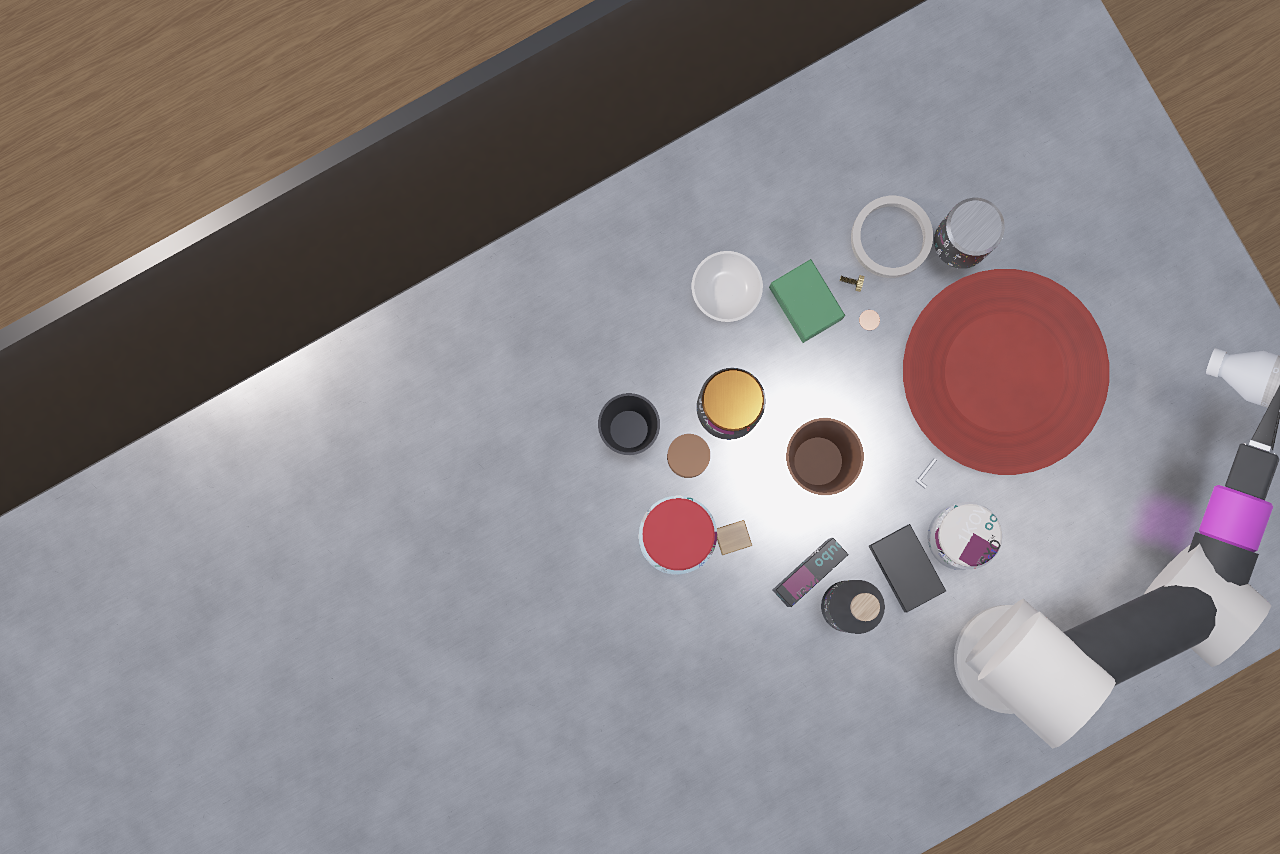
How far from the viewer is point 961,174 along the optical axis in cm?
293.5

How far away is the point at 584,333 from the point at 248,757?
2.058 ft

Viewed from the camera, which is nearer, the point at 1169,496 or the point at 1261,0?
the point at 1169,496

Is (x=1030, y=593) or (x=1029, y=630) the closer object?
(x=1029, y=630)

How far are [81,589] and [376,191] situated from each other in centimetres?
57.9

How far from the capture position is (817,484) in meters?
2.90

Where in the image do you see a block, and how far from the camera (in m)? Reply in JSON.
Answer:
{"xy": [806, 301], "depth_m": 2.874}

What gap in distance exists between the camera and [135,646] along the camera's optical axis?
113.86 inches

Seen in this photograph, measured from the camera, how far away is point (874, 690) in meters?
2.89

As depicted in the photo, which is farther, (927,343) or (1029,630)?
(927,343)

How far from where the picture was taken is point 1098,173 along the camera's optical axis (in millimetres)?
2936

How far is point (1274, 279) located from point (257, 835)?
1.81 meters

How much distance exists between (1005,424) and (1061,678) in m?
0.48

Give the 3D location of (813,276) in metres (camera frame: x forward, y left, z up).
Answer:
(2.876, -0.200, 0.174)

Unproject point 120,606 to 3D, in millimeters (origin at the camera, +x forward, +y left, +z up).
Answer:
(2895, 603, -208)

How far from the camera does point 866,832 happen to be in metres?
2.88

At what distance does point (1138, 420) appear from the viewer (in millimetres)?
2917

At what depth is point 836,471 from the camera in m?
2.91
